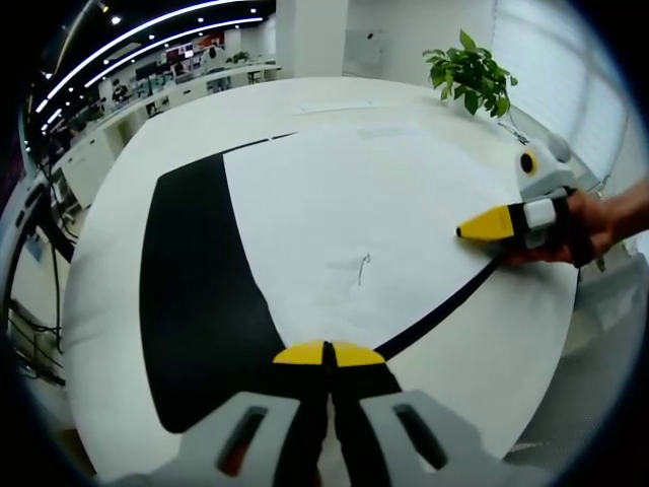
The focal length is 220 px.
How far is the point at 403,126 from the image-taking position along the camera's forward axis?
34.4cm

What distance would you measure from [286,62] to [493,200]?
9.767ft

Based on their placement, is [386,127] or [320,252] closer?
[320,252]

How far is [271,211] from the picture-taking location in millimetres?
190

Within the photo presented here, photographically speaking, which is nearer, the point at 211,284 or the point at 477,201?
the point at 211,284

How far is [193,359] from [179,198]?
18.4 centimetres

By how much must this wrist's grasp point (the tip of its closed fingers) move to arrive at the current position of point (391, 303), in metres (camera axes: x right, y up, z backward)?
(0.041, 0.018, -0.021)

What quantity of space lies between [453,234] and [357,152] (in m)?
0.158

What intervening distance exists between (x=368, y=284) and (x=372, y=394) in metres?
0.090

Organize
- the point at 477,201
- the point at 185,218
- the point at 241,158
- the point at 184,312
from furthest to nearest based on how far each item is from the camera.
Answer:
1. the point at 241,158
2. the point at 477,201
3. the point at 185,218
4. the point at 184,312

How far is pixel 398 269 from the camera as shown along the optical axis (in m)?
0.153

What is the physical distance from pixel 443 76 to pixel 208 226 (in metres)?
0.919

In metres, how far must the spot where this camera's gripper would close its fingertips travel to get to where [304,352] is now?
0.028

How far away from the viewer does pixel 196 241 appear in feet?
0.548

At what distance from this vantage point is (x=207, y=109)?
47.2 cm

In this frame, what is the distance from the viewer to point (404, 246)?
0.166 m

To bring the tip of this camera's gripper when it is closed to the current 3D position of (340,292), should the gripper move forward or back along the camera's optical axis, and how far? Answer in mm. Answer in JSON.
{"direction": "forward", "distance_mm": 26}

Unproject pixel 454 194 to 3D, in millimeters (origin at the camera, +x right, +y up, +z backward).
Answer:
(150, 58, -214)

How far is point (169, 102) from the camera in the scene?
4.206 feet

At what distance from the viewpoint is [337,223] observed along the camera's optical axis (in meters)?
0.181

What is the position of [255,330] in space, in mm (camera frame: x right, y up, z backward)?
(-47, -56, -126)

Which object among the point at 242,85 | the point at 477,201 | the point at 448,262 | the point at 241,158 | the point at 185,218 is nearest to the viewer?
the point at 448,262

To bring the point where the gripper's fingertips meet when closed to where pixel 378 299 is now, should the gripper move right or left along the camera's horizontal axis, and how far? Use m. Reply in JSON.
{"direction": "right", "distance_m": 0.032}

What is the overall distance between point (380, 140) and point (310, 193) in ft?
0.534

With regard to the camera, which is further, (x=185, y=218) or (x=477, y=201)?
(x=477, y=201)

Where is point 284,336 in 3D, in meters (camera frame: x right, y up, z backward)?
(-0.026, -0.058, -0.123)

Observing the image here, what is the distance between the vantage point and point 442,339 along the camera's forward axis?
124 mm
